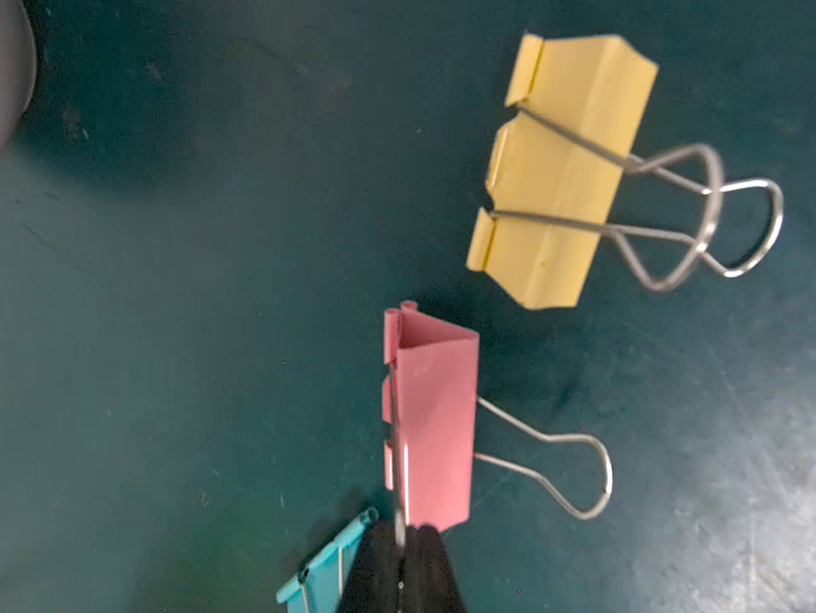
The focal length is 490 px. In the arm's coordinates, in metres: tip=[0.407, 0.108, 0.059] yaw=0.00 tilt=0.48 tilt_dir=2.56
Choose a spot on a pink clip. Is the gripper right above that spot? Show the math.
Pink clip: pixel (433, 423)
Where the gripper would land: (439, 470)
Gap right in the image: about -0.002 m
Gap up in the image: about 0.012 m
Image right, in the arm's axes = (cos(yaw), sin(yaw)) = (cos(0.00), sin(0.00)) = (1.000, 0.000)
Image up, in the arm's axes = (-sin(yaw), cos(yaw)) = (0.000, 1.000)
Move = gap right * image right + gap up * image up = -0.002 * (1.000, 0.000) + 0.012 * (0.000, 1.000) = (-0.002, 0.012) m
Goal = tip + move = (0.407, 0.108) + (-0.002, 0.012) = (0.405, 0.120) m
Length of the move = sqrt((-0.002)^2 + 0.012^2) = 0.012 m
Lined up (within 0.02 m)? 0.012 < 0.02, so yes
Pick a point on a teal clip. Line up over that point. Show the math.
Teal clip: pixel (319, 598)
Where the gripper would land: (439, 470)
Gap right in the image: about -0.041 m
Gap up in the image: about -0.056 m
Image right, in the arm's axes = (cos(yaw), sin(yaw)) = (cos(0.00), sin(0.00)) = (1.000, 0.000)
Image up, in the arm's axes = (-sin(yaw), cos(yaw)) = (0.000, 1.000)
Move = gap right * image right + gap up * image up = -0.041 * (1.000, 0.000) + (-0.056) * (0.000, 1.000) = (-0.041, -0.056) m
Goal = tip + move = (0.407, 0.108) + (-0.041, -0.056) = (0.366, 0.052) m
Length of the move = sqrt((-0.041)^2 + (-0.056)^2) = 0.069 m
Lined up before the move (within 0.02 m)? 0.069 >= 0.02, so no
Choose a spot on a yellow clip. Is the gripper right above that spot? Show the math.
Yellow clip: pixel (561, 168)
Where the gripper would land: (439, 470)
Gap right in the image: about 0.023 m
Gap up in the image: about 0.069 m
Image right, in the arm's axes = (cos(yaw), sin(yaw)) = (cos(0.00), sin(0.00)) = (1.000, 0.000)
Image up, in the arm's axes = (-sin(yaw), cos(yaw)) = (0.000, 1.000)
Move = gap right * image right + gap up * image up = 0.023 * (1.000, 0.000) + 0.069 * (0.000, 1.000) = (0.023, 0.069) m
Goal = tip + move = (0.407, 0.108) + (0.023, 0.069) = (0.430, 0.177) m
Length of the move = sqrt(0.023^2 + 0.069^2) = 0.073 m
Lined up (within 0.02 m)? 0.073 >= 0.02, so no
